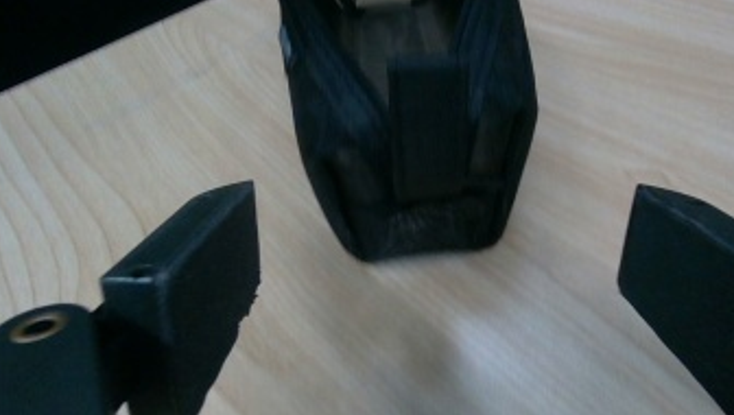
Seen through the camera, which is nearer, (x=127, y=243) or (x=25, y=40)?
(x=127, y=243)

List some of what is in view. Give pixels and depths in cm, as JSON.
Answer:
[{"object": "pouch", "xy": [411, 101], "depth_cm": 12.0}]

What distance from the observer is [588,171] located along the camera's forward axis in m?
0.186

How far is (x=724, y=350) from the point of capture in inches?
2.79

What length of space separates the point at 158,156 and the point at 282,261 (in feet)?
0.314

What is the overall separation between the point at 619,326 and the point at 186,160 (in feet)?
0.624

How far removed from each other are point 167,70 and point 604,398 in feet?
0.892

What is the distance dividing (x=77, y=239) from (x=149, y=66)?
13.1 cm

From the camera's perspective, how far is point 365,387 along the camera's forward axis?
14.3 cm

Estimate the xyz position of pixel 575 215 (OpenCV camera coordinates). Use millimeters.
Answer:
(78, 3, 173)

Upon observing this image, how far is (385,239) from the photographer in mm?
161

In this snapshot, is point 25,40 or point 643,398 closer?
point 643,398

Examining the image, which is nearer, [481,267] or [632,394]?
[632,394]

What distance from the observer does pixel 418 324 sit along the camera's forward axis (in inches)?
6.05

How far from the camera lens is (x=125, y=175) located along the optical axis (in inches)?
8.78

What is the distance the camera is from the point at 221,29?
30.6cm

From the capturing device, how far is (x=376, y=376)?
5.70 inches

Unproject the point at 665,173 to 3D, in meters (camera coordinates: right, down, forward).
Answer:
(0.118, -0.013, 0.180)
